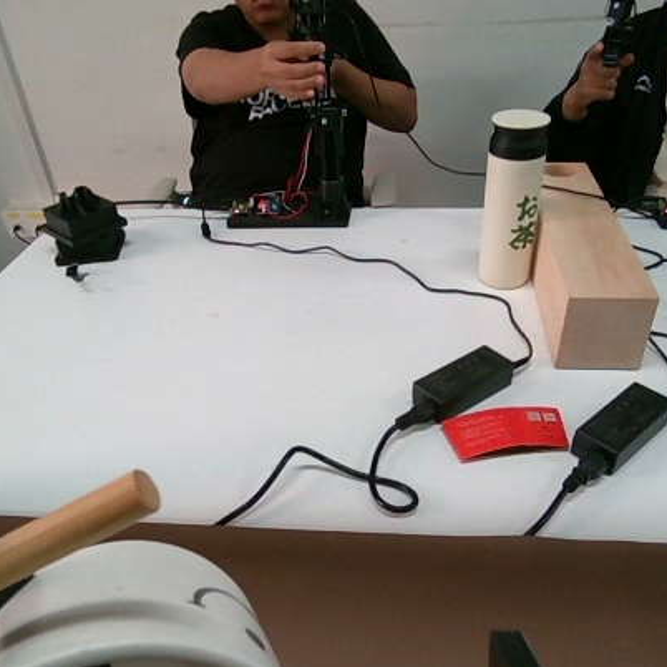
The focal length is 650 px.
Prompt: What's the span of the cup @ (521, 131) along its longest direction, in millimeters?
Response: 216

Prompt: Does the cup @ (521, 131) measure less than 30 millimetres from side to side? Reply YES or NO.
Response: NO

